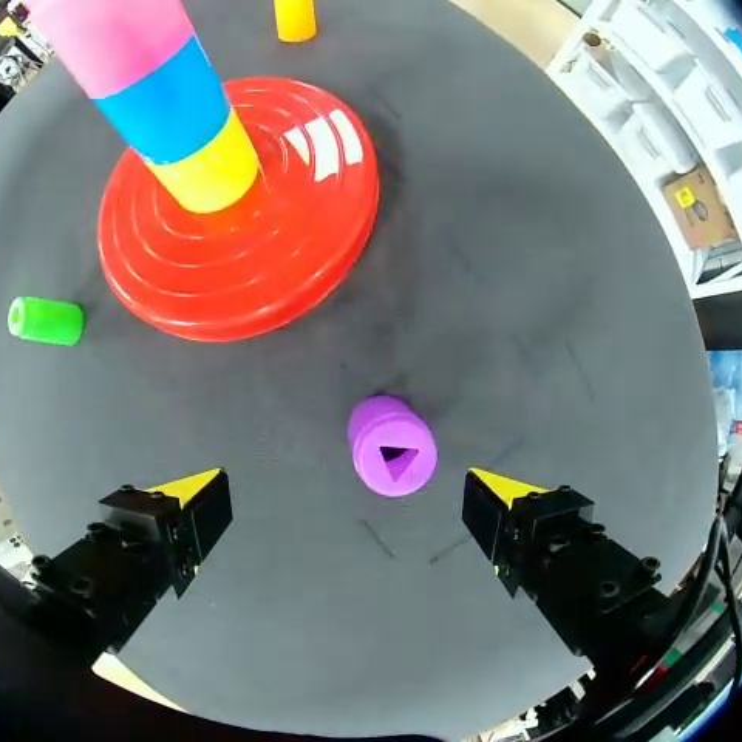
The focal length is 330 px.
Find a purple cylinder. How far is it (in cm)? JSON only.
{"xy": [393, 444], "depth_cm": 11.5}
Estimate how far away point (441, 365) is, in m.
0.166
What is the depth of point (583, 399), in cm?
16.7
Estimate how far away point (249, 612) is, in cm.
15.9
